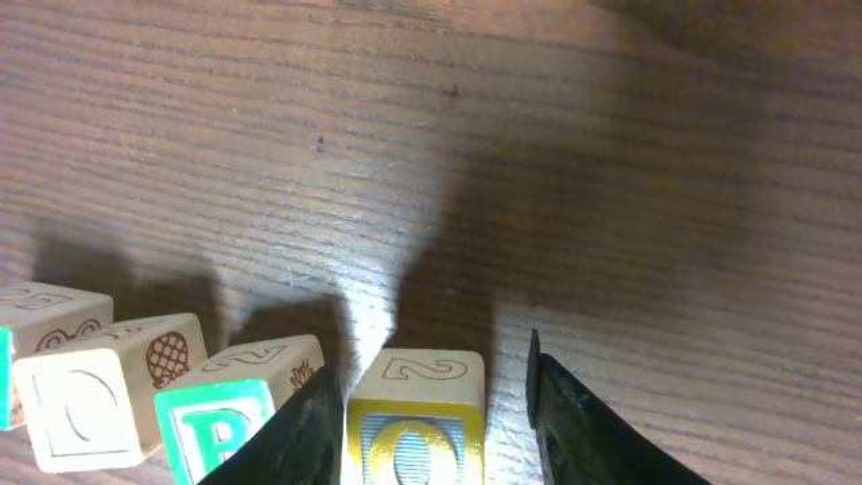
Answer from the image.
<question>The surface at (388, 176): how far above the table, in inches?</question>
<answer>Its height is 0.0 inches.</answer>
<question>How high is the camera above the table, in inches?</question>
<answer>It's 4.6 inches up.</answer>
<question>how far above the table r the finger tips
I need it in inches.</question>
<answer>I'd estimate 1.1 inches.</answer>
